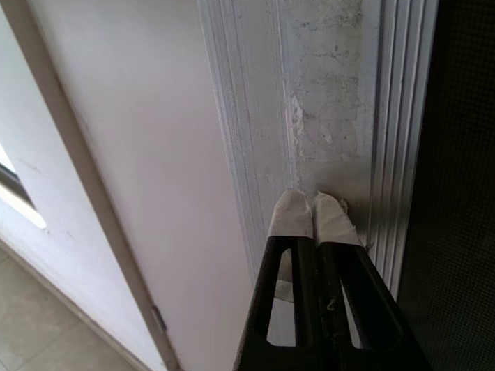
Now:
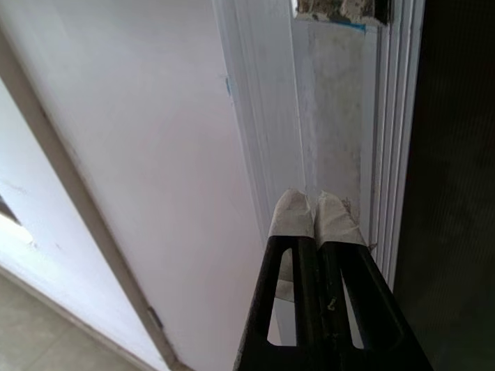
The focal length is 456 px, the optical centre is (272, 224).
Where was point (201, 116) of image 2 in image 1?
[213, 83]
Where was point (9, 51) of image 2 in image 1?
[30, 16]
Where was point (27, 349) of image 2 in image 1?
[32, 341]
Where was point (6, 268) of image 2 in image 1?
[23, 257]
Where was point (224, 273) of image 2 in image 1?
[230, 272]
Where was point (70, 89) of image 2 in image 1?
[86, 58]
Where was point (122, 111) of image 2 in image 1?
[134, 81]
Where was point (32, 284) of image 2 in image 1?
[45, 275]
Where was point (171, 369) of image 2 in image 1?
out of view
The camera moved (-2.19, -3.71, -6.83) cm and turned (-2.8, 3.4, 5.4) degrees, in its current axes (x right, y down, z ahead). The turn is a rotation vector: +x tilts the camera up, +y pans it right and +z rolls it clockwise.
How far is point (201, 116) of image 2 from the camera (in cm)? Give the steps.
In image 1: (213, 83)
Lens distortion: small
With the camera's turn undone = (213, 83) rotated by (2.8, -3.4, -5.4) degrees = (170, 64)
Shift in y = 64 - 116 = -52 px
Pixels from centre = 64 - 224 = -160 px
Depth = (focal length * move down - pixels from centre * move ahead) / shift = (456 * (-3.71) - (-160) * (-6.83)) / (-52) = (-1691.76 - 1092.8) / (-52) = -2784.56 / (-52) = 53.5 cm
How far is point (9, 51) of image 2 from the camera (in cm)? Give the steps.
In image 1: (30, 16)
Lens distortion: small
With the camera's turn undone = (30, 16) rotated by (2.8, -3.4, -5.4) degrees = (-33, 7)
Shift in y = 7 - 51 = -44 px
Pixels from centre = 7 - 224 = -217 px
Depth = (focal length * move down - pixels from centre * move ahead) / shift = (456 * (-3.71) - (-217) * (-6.83)) / (-44) = (-1691.76 - 1482.11) / (-44) = -3173.87 / (-44) = 72.1 cm
